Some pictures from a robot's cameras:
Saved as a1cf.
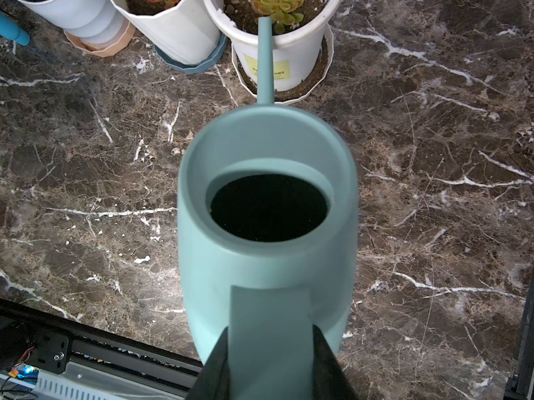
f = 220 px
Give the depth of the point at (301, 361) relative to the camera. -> Roughly 0.066 m.
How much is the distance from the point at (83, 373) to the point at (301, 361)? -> Roughly 0.550 m.
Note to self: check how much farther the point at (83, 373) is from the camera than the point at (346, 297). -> Roughly 0.310 m.
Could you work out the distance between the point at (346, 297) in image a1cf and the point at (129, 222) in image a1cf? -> Roughly 0.425 m.
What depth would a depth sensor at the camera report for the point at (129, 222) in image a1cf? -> Roughly 0.411 m.
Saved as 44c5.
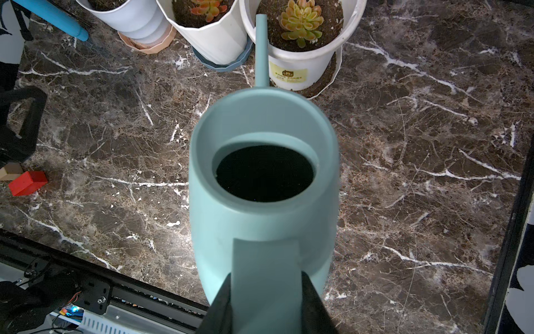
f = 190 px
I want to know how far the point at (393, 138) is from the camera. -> Roughly 0.369 m.
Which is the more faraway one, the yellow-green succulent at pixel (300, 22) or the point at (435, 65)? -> The point at (435, 65).
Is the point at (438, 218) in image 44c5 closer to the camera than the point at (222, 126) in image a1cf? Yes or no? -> No.
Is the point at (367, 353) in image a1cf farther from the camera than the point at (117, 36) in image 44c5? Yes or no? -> No.
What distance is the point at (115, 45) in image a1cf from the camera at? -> Roughly 0.403 m.
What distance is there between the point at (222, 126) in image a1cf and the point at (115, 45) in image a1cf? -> Roughly 0.452 m.
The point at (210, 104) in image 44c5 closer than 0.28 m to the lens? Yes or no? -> No.
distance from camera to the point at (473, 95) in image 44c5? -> Roughly 0.355 m.
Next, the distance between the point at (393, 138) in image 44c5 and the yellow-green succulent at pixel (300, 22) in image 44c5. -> Roughly 0.264 m.
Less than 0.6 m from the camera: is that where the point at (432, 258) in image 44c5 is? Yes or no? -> Yes.
